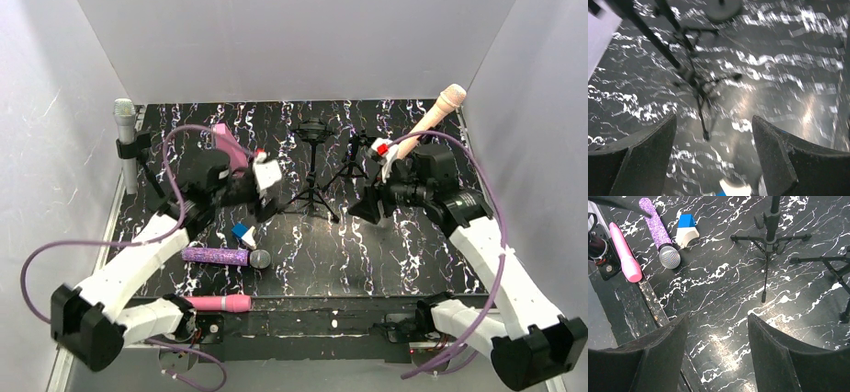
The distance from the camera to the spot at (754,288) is 36.8 cm.
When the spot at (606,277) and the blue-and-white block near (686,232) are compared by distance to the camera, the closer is the blue-and-white block near (686,232).
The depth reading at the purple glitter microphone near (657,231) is 41.5 cm.
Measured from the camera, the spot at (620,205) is 19.3 cm away.
